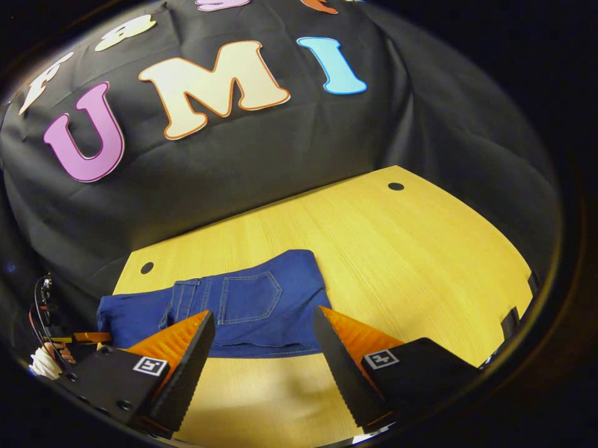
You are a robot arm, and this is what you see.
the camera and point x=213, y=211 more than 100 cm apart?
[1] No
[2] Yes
[1]
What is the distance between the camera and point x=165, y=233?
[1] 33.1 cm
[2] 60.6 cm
[2]
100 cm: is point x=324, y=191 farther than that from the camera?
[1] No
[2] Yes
[1]
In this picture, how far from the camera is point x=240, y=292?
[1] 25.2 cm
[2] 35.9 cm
[2]
